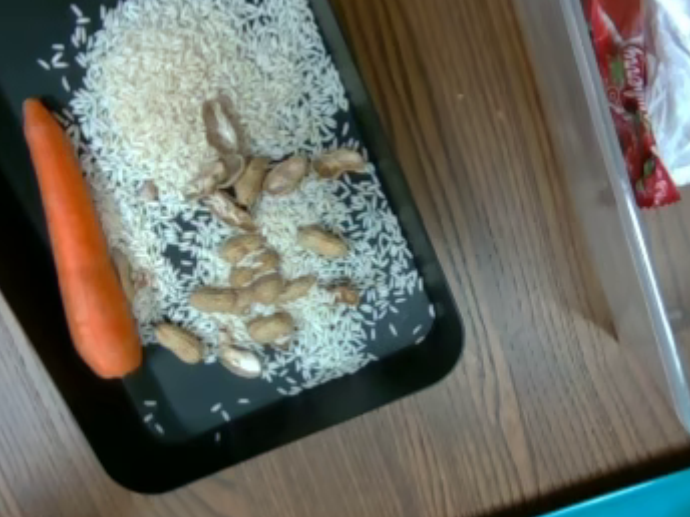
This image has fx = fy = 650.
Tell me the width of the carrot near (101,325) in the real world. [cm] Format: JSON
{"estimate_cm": 2}
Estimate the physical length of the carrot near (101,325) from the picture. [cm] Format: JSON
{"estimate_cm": 13}
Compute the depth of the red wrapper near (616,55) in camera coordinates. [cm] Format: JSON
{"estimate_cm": 27}
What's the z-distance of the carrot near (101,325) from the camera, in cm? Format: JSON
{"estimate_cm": 31}
